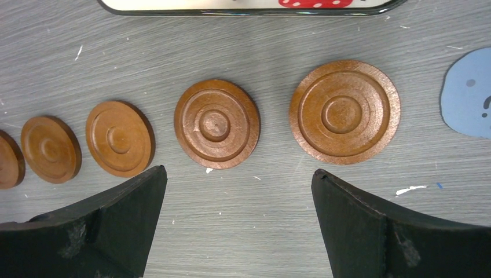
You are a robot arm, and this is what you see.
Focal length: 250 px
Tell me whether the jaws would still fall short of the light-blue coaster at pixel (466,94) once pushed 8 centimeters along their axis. yes
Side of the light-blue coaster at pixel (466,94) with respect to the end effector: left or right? right
